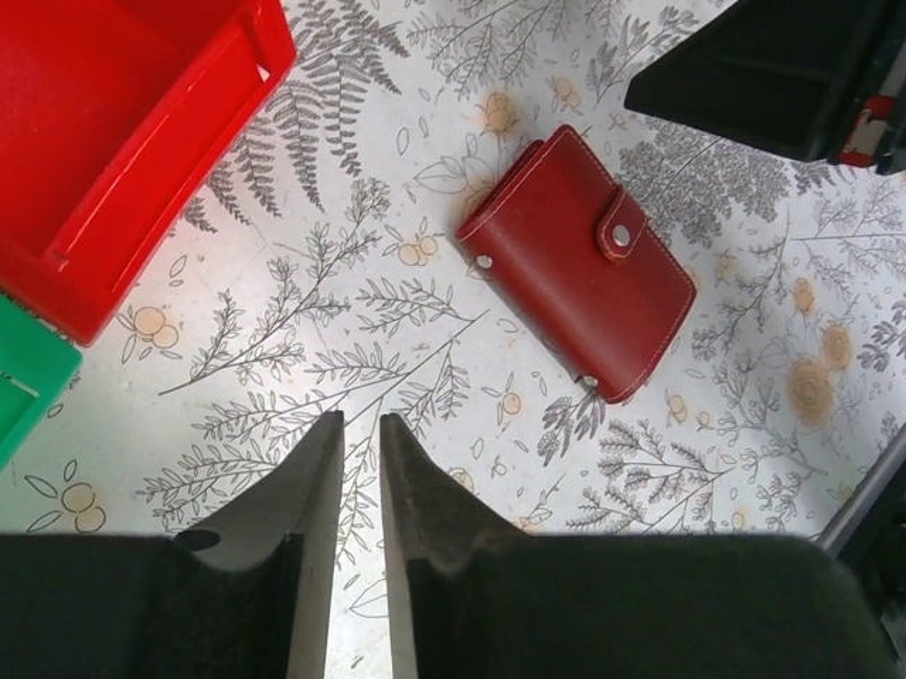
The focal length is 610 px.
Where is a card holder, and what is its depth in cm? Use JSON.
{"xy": [557, 234], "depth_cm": 26.1}
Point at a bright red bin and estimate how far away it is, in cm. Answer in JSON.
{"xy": [31, 123], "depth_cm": 19.7}
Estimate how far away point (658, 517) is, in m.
0.286
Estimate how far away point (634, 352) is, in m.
0.272
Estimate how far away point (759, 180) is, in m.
0.353
